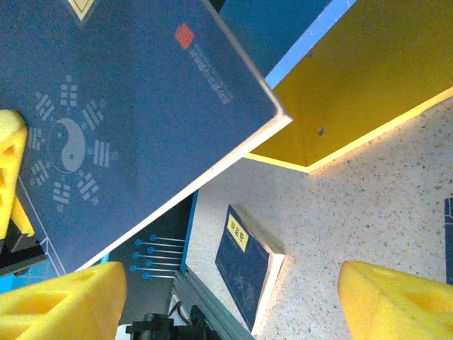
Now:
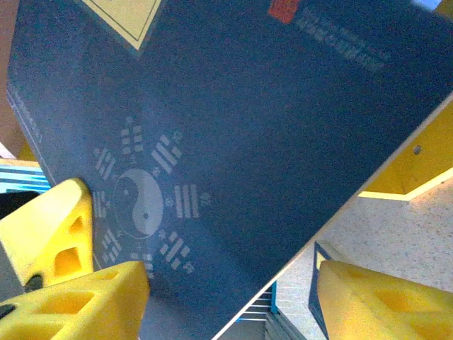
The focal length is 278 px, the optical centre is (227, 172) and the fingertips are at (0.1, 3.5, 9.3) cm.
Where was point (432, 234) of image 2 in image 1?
[320, 200]
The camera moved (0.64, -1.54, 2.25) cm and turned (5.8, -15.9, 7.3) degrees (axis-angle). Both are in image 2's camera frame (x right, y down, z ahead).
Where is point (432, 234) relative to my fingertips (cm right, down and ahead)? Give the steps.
In image 1: (320, 200)
Lens distortion: small, but the shift is too small to rely on once the turn is undone
Estimated depth: about 26.3 cm
Right of the camera: about 19.7 cm
Down from the camera: about 5.9 cm
Offset = (right, down, depth) - fingertips = (19.7, 5.9, 26.3) - (0.1, 3.5, 9.3) = (19.6, 2.4, 17.0) cm
Would the fingertips close on that exact spot? no
